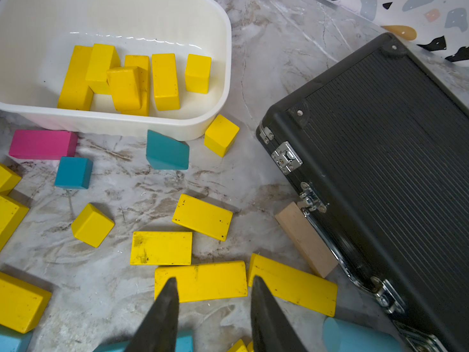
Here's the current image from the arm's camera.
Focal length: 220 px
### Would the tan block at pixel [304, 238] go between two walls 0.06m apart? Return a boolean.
true

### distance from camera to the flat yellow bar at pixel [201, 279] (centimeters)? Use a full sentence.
Seen from the camera, the flat yellow bar at pixel [201, 279] lies at a depth of 21.2cm.

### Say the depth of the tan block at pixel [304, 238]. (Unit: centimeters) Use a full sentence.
The tan block at pixel [304, 238] is at a depth of 23.3cm.

